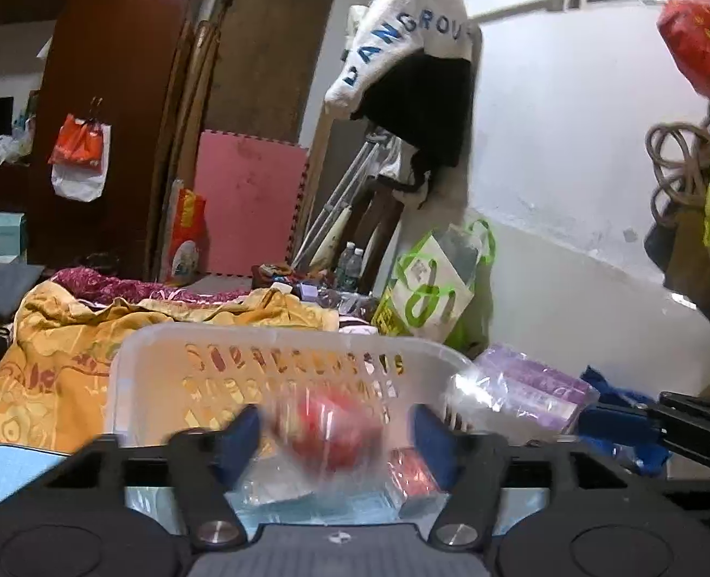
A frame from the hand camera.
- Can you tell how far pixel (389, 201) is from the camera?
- Around 1.592m.
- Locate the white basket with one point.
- (281, 337)
